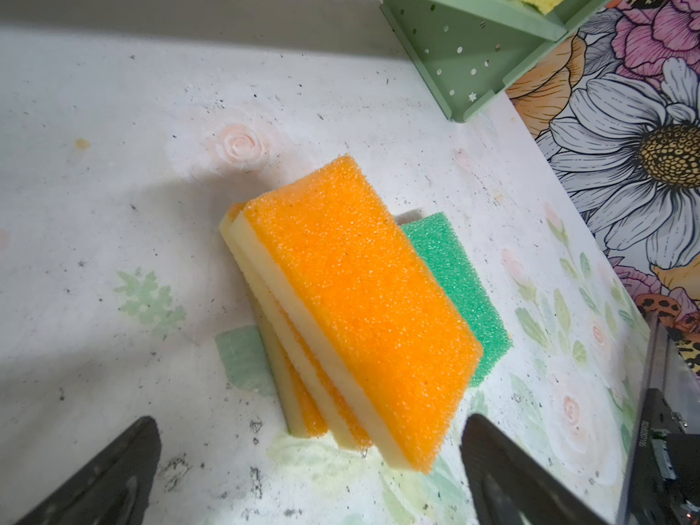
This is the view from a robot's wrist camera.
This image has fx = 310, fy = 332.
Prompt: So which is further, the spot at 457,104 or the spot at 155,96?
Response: the spot at 457,104

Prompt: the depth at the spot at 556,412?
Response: roughly 31.3 cm

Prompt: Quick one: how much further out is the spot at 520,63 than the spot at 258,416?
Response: roughly 19.3 cm

